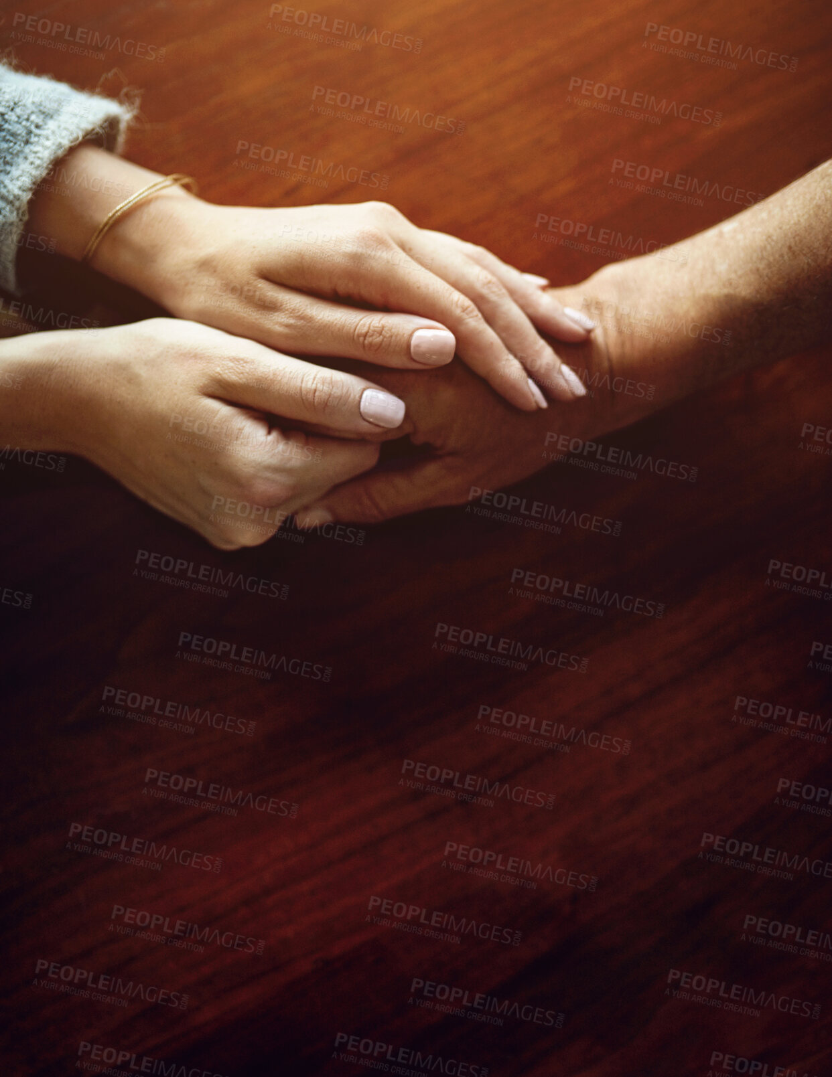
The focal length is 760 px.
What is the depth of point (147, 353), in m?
0.31
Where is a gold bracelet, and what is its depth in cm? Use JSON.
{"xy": [130, 203], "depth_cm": 32.5}
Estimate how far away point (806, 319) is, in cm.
32.5
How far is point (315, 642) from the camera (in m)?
0.34
